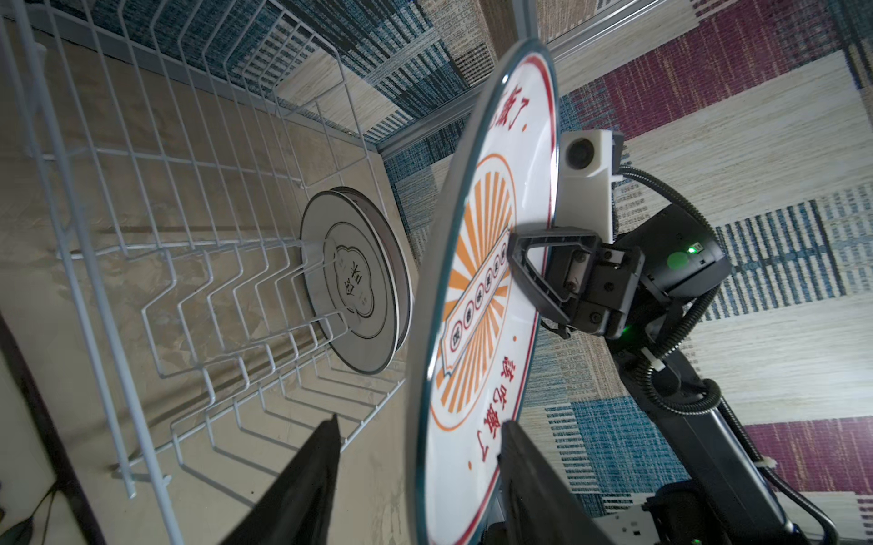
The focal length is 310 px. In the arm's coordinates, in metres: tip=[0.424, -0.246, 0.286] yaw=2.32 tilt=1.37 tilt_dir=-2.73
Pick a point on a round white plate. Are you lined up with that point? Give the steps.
Round white plate: at (353, 286)
Where the gripper would land if lowered vertically: (81, 494)
Error right in the picture ≈ 0.109 m
Error up in the picture ≈ 0.192 m
Picture right, in the arm's axes = (cos(yaw), sin(yaw)) = (cos(2.32), sin(2.32)) = (-0.681, 0.732)
Picture up, in the arm's axes = (-sin(yaw), cos(yaw)) = (-0.732, -0.681)
Move = error right · picture right + error up · picture up = 0.109 · (-0.681, 0.732) + 0.192 · (-0.732, -0.681) = (-0.215, -0.051) m
New position = tip + move = (0.424, -0.246) + (-0.215, -0.051) = (0.209, -0.297) m
Length of the move = √((-0.215)² + (-0.051)²) = 0.221 m
Lined up (within 0.02 m)? 0.221 ≥ 0.02, so no
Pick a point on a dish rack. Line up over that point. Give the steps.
Dish rack: at (198, 220)
Where the gripper would land if lowered vertically: (81, 494)
Error right in the picture ≈ -0.033 m, ignoring height (the point only appears right of the landing spot because of the viewpoint)
Error up in the picture ≈ 0.217 m
Picture right, in the arm's axes = (cos(yaw), sin(yaw)) = (cos(2.32), sin(2.32)) = (-0.681, 0.732)
Picture up, in the arm's axes = (-sin(yaw), cos(yaw)) = (-0.732, -0.681)
Move = error right · picture right + error up · picture up = -0.033 · (-0.681, 0.732) + 0.217 · (-0.732, -0.681) = (-0.136, -0.172) m
New position = tip + move = (0.424, -0.246) + (-0.136, -0.172) = (0.288, -0.418) m
Length of the move = √((-0.136)² + (-0.172)²) = 0.219 m
Lined up already (within 0.02 m)? 0.219 ≥ 0.02, so no
